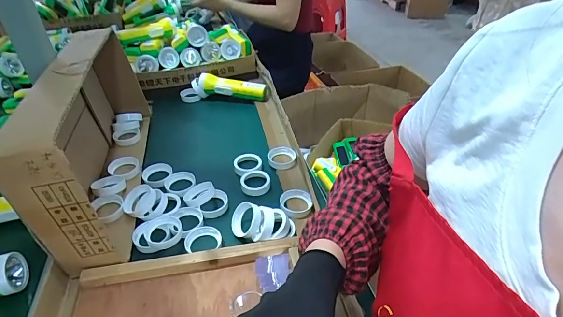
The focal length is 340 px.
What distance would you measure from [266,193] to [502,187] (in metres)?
0.438

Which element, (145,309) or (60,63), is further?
(60,63)

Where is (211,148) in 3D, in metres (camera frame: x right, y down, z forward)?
(-0.196, -0.029, 0.965)

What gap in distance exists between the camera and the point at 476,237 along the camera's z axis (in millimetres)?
224

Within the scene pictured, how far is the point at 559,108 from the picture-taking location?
7.49 inches

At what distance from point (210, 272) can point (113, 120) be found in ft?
1.467

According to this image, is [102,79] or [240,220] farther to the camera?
[102,79]

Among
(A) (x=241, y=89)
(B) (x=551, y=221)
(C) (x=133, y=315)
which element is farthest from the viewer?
(A) (x=241, y=89)

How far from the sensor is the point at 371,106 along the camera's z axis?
119.1cm

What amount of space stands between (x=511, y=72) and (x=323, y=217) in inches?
8.15

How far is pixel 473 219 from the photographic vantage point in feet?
0.748

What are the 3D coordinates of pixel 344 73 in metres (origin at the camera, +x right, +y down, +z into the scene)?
(0.333, -0.448, 1.813)

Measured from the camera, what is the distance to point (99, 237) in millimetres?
438

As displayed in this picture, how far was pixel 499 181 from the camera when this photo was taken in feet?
0.699

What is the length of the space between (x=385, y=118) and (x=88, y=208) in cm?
100.8

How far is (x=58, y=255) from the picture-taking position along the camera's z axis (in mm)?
444

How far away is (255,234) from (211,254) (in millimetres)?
76

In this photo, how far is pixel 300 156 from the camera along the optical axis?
0.665 metres

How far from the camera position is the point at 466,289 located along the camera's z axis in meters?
0.223

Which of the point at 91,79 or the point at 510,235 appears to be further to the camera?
the point at 91,79

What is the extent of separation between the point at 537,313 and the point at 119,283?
18.14 inches

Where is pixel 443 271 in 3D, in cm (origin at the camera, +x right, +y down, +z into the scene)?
(11.5, 8.0, 24.3)

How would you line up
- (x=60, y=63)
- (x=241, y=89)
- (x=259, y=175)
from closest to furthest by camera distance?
(x=60, y=63)
(x=259, y=175)
(x=241, y=89)
